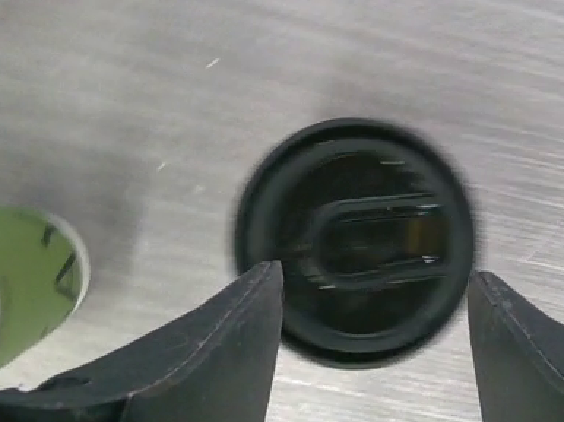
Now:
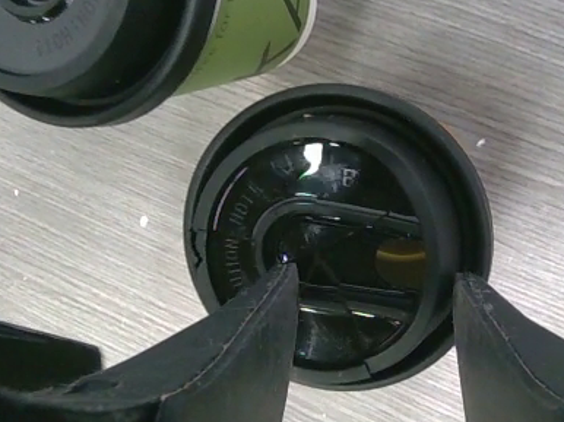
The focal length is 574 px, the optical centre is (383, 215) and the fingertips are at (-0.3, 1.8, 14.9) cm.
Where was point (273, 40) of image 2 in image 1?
[49, 320]
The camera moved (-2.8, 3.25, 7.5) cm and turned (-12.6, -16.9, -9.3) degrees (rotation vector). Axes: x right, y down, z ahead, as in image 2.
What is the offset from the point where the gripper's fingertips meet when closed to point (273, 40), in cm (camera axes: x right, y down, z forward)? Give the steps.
Match in image 1: (49, 320)
Lens distortion: small
Corrected for the turn = (49, 320) rotated by (12.6, 16.9, 9.3) degrees = (247, 152)
Parallax in y = 152 - 40 = 112 px
Pixels from centre = 152 - 215 = -63 px
Depth = (focal length × move down - pixels from centre × move ahead) / parallax = (574 × 3.25 - (-63) × 7.5) / 112 = (1865.5 - (-472.5)) / 112 = 2338 / 112 = 20.9 cm
Right of the camera = (x - centre x) × depth / focal length = (273 - 383) × 20.9 / 574 = -4.0 cm
Down from the camera = (y - centre y) × depth / focal length = (40 - 215) × 20.9 / 574 = -6.4 cm
Offset = (right, down, depth) - fingertips = (-4.0, -6.4, 20.9) - (-0.3, 1.8, 14.9) = (-3.7, -8.2, 6.0) cm
Between the fingers? no
